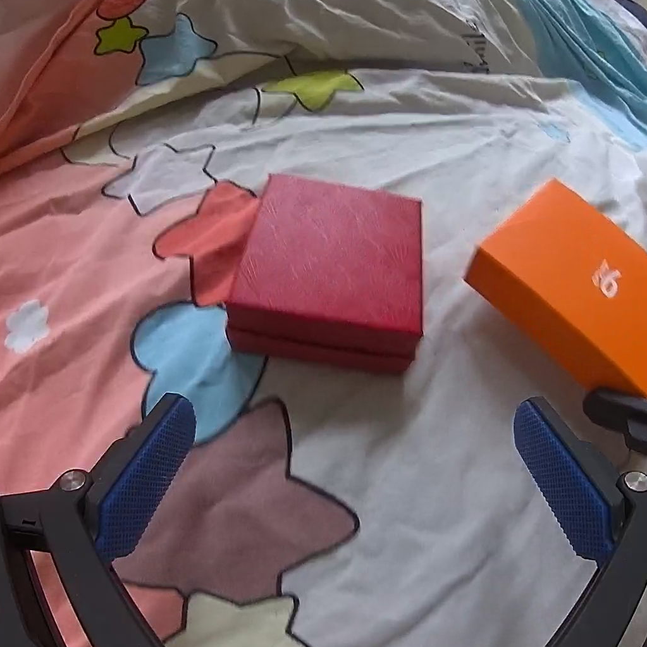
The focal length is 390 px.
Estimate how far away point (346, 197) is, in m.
0.154
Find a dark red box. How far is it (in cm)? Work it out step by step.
Pixel: (328, 278)
Opposite edges: (242, 259), (422, 287)
Size in pixels = sqrt((422 - 242)^2 + (287 - 259)^2) = 182 px
Real size: about 6.3 cm
Depth = focal length * real size / size in pixels = 390 * 6.3 / 182 = 13.5 cm
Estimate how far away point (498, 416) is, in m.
0.146
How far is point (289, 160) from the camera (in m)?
0.211
